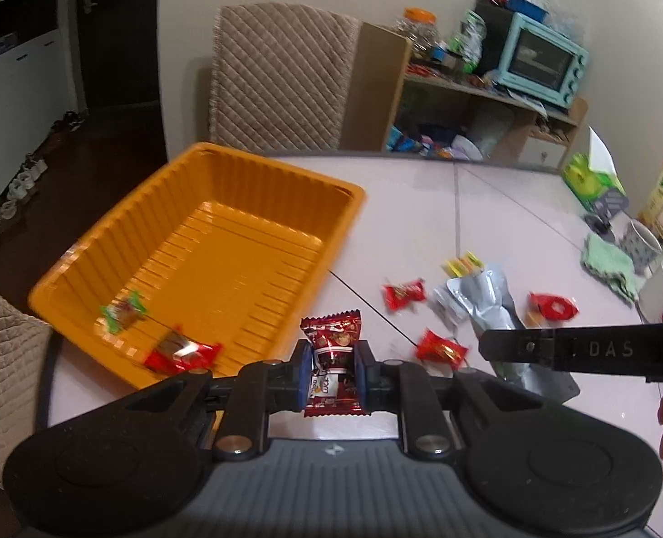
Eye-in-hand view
Given pixel x=109, y=189 and pixel x=556, y=409, return the one closer to the camera.
Answer: Pixel x=556, y=409 is the nearer one.
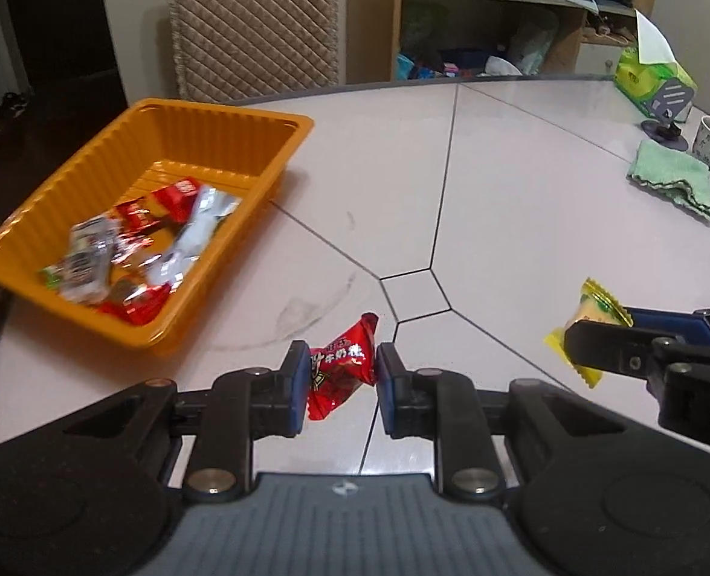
Given pixel x=277, y=49 and pixel x=242, y=411, return the one closer to the camera.
Answer: Pixel x=242, y=411 is the nearer one.
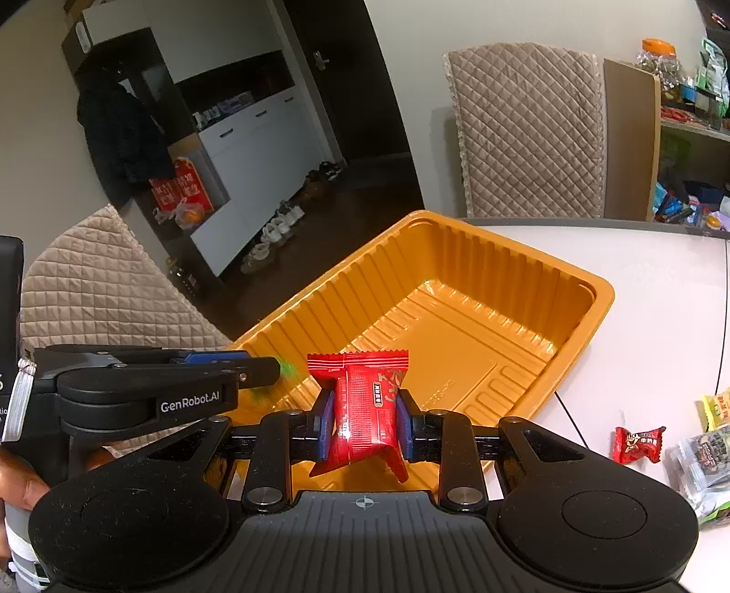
Given pixel x=141, y=127 and pixel x=209, y=493, return the one closer to the camera.
Answer: Pixel x=209, y=493 is the nearer one.
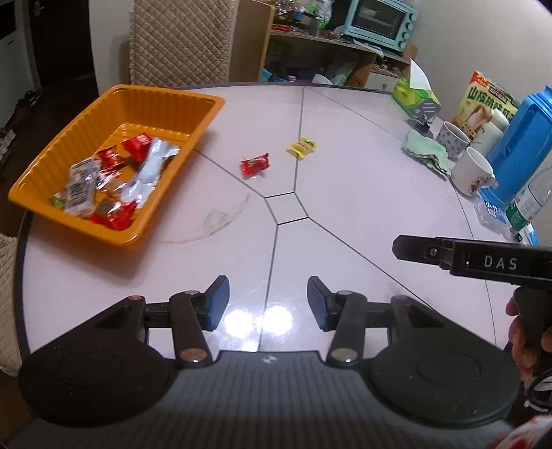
Given pixel x=327, y=175 and pixel x=311, y=270, return the one closer to the camera.
Answer: Pixel x=311, y=270 is the nearer one.
